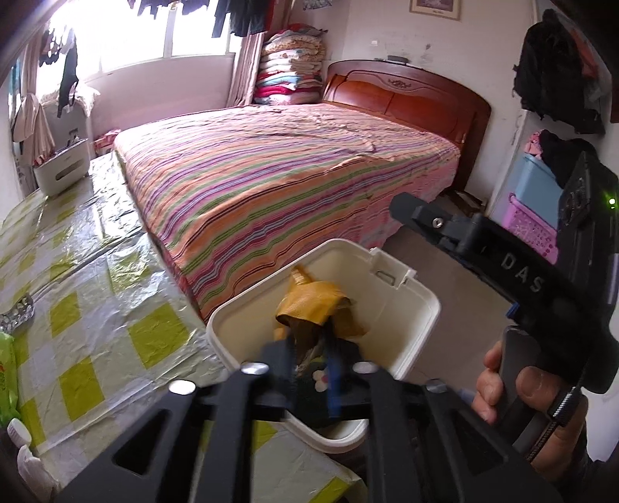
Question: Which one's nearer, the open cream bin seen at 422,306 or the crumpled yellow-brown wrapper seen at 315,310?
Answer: the crumpled yellow-brown wrapper

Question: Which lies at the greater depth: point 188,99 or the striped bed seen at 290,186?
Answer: point 188,99

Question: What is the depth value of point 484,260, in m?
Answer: about 0.074 m

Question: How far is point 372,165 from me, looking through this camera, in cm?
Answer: about 62.9 cm

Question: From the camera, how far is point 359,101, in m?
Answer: about 1.846 m

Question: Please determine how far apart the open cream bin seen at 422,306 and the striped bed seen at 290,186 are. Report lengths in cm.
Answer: about 31.3 cm

